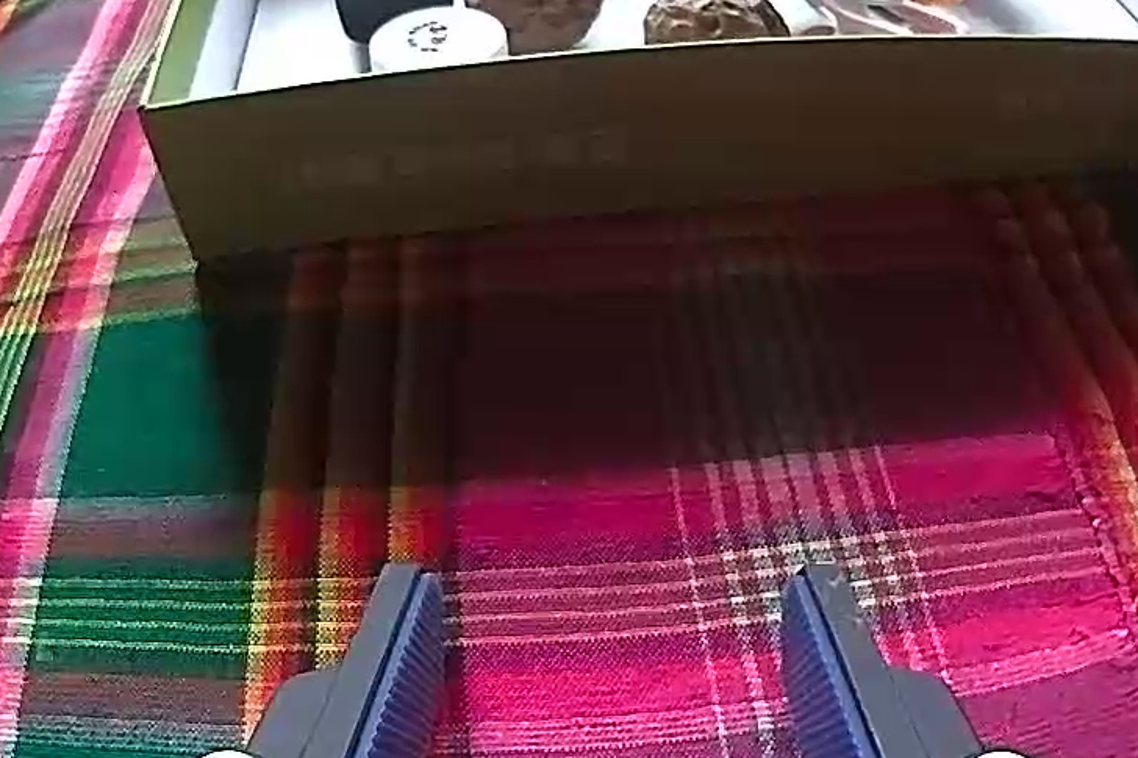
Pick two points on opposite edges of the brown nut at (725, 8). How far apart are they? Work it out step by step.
Physical size ≈ 2.5 cm
Opposite edges: (646, 14), (772, 6)
Size in the image = √((772 − 646)² + (14 − 6)²) = 126 px
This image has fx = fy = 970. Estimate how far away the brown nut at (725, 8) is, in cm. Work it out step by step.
Depth = focal length × physical size ÷ size in the image = 970 × 2.5 ÷ 126 = 19.2 cm
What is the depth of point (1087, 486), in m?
0.14
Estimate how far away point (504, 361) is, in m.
0.15
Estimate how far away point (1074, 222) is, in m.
0.18
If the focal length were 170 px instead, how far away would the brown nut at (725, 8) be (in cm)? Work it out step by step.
Depth = focal length × physical size ÷ size in the image = 170 × 2.5 ÷ 126 = 3.4 cm
